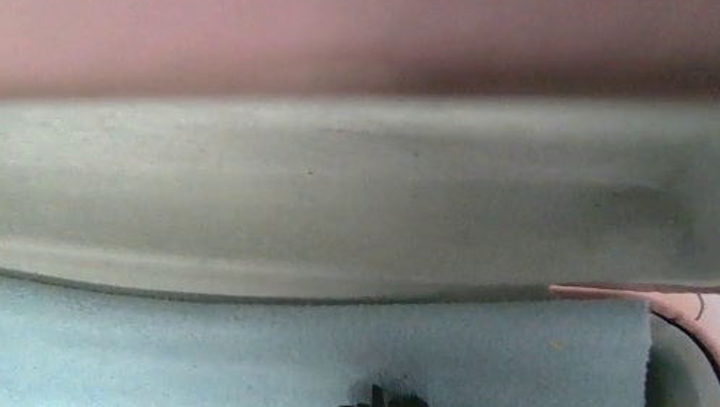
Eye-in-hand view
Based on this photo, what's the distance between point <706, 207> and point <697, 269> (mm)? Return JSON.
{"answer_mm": 9}

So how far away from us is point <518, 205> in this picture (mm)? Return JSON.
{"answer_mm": 83}

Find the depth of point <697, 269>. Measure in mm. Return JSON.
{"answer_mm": 83}

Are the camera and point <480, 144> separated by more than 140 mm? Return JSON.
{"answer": false}

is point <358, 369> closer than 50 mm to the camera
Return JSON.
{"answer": false}

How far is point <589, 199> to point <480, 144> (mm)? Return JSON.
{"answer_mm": 17}

